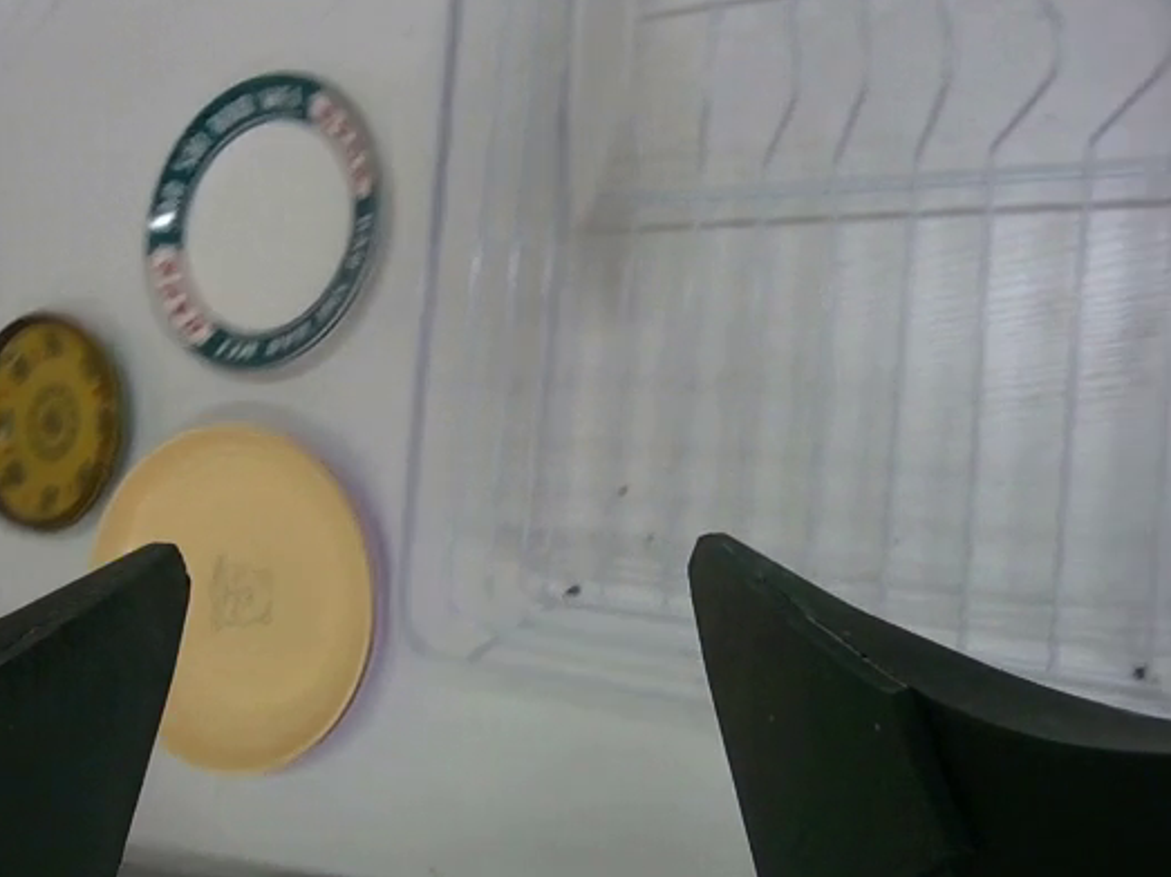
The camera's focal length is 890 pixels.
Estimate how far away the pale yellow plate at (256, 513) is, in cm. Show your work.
Real size ≈ 19.6 cm
Edges: (183, 436), (307, 747)
Size in the image = √((307 - 183)² + (747 - 436)²) = 335 px
Depth = focal length × real size / size in the image = 890 × 19.6 / 335 = 52.1 cm
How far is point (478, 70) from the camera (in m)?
0.487
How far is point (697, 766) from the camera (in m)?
0.409
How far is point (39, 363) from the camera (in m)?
0.620
